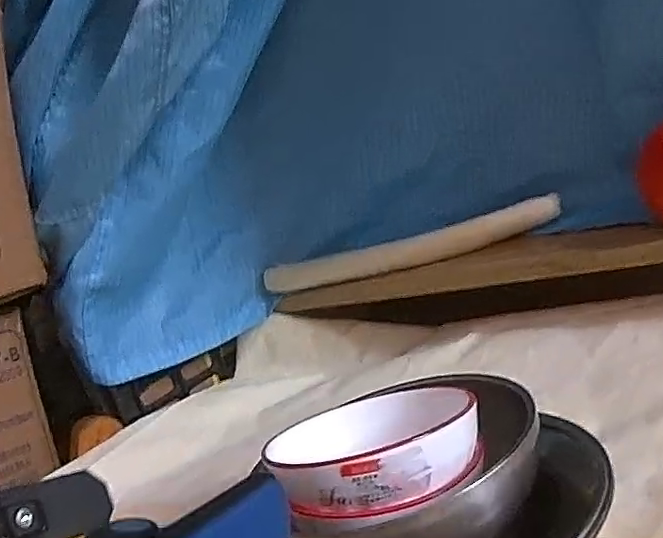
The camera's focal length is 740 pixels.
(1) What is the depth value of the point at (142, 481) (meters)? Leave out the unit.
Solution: 0.467
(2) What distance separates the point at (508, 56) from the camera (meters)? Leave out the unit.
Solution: 0.509
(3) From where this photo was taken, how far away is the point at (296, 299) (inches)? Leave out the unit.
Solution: 23.7
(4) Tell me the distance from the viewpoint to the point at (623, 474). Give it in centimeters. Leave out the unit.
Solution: 31.1
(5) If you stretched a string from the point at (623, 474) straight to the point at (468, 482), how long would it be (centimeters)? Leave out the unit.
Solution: 9.5
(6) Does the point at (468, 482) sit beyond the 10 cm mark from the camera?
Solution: Yes
